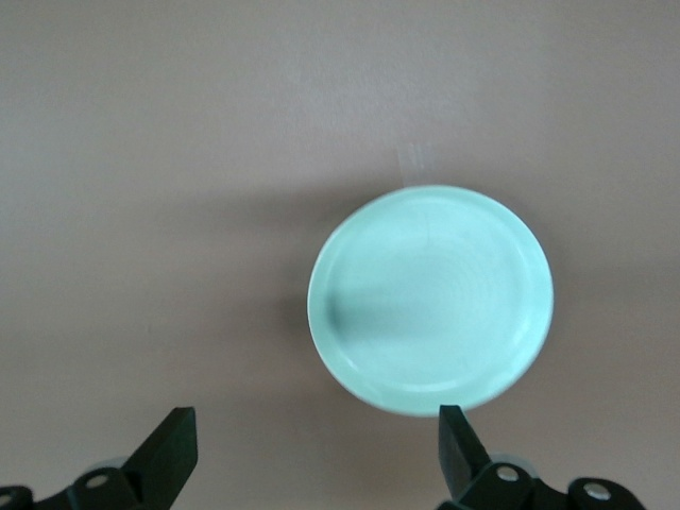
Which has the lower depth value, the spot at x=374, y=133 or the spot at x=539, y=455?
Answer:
spot at x=374, y=133
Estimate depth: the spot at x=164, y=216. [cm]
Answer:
31.0
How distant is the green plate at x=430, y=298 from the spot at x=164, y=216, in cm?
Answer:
21.4
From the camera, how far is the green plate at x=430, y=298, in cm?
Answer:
32.2
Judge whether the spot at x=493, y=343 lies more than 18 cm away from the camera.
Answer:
yes
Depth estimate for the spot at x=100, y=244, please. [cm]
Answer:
31.7
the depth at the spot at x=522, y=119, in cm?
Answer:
28.7
